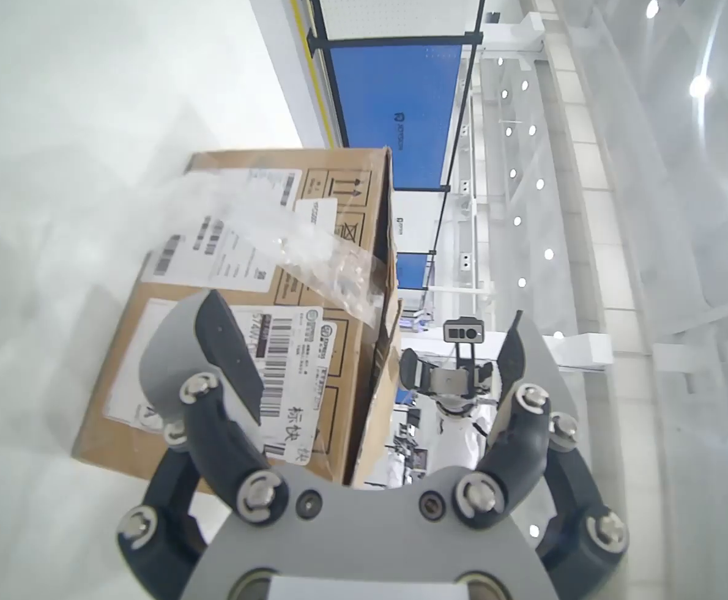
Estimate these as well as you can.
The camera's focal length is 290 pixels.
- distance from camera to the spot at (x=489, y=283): 650 centimeters
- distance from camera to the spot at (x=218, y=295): 10 centimeters
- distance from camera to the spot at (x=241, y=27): 28 centimeters
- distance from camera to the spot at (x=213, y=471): 6 centimeters
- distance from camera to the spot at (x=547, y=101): 605 centimeters
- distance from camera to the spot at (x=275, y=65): 156 centimeters
